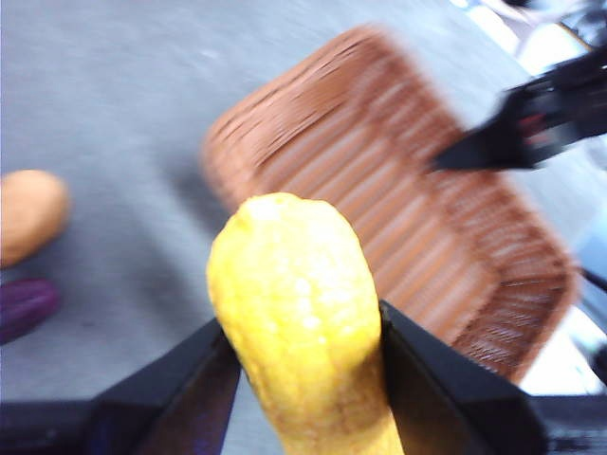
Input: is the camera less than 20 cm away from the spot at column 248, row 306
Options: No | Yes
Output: Yes
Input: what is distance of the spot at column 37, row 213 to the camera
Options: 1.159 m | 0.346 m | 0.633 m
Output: 0.346 m
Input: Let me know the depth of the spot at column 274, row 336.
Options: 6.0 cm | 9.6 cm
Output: 9.6 cm
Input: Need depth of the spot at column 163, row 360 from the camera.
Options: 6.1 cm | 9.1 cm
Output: 9.1 cm
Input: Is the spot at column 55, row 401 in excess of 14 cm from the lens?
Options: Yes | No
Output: No
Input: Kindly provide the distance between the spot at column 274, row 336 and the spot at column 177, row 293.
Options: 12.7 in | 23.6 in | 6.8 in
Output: 12.7 in
